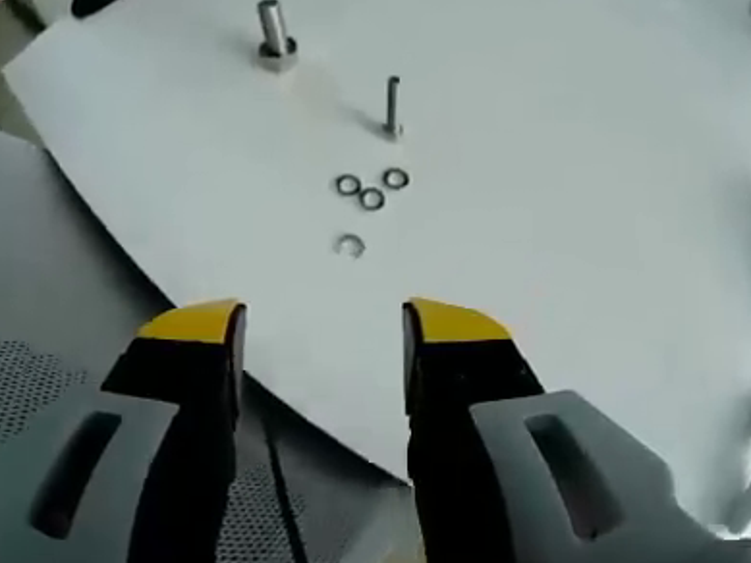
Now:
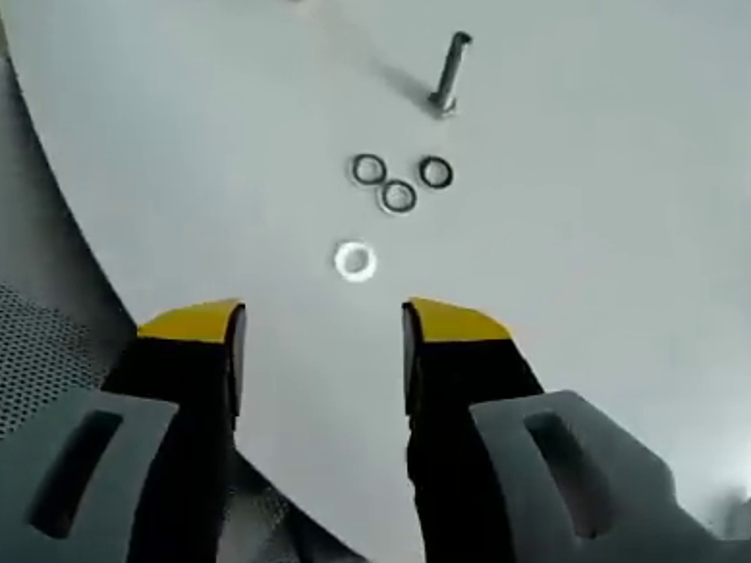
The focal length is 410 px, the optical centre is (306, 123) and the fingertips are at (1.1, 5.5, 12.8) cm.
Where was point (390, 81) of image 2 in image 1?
[356, 121]
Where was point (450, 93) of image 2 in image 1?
[396, 123]
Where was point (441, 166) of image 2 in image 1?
[399, 174]
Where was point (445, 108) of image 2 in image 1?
[396, 134]
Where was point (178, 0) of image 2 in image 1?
[184, 86]
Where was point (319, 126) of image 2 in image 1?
[308, 161]
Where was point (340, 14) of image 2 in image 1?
[310, 80]
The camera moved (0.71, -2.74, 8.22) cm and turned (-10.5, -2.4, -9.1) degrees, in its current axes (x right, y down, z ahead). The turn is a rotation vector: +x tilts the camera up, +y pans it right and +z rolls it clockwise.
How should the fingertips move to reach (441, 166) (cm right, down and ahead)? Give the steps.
Match in image 1: (399, 174)
Lens distortion: small
Corrected for the turn = (399, 174) rotated by (10.5, 2.4, 9.1) degrees = (413, 114)
Parallax in y = 114 - 166 = -52 px
Pixels from centre = 114 - 123 = -9 px
Depth = (focal length * move down - pixels from centre * move ahead) / parallax = (410 * (-2.74) - (-9) * 8.22) / (-52) = (-1123.4 - (-73.98)) / (-52) = -1049.42 / (-52) = 20.2 cm
Right of the camera ~ 6.9 cm
Down from the camera ~ 2.2 cm
From the fingertips = (right, down, depth) - fingertips = (6.9, 2.2, 20.2) - (1.1, 5.5, 12.8) = (5.8, -3.3, 7.4) cm
Is that point where the fingertips would close? no
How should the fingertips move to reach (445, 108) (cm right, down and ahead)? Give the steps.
Match in image 1: (396, 134)
Lens distortion: small
Corrected for the turn = (396, 134) rotated by (10.5, 2.4, 9.1) degrees = (418, 74)
Parallax in y = 74 - 108 = -34 px
Pixels from centre = 74 - 123 = -49 px
Depth = (focal length * move down - pixels from centre * move ahead) / parallax = (410 * (-2.74) - (-49) * 8.22) / (-34) = (-1123.4 - (-402.78)) / (-34) = -720.62 / (-34) = 21.2 cm
Right of the camera ~ 7.4 cm
Down from the camera ~ -0.8 cm
From the fingertips = (right, down, depth) - fingertips = (7.4, -0.8, 21.2) - (1.1, 5.5, 12.8) = (6.3, -6.3, 8.4) cm
Is that point where the fingertips would close? no
